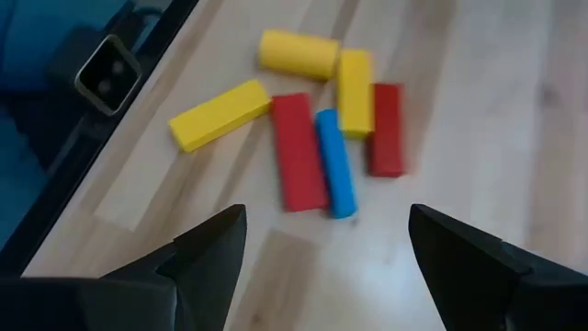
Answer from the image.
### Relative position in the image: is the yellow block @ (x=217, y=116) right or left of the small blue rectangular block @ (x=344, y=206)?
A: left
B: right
A: left

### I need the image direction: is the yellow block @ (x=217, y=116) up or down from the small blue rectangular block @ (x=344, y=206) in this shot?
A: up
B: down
A: up

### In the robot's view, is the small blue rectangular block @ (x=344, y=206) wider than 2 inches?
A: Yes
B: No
B: No

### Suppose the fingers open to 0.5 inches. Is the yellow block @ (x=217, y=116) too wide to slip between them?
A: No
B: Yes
B: Yes

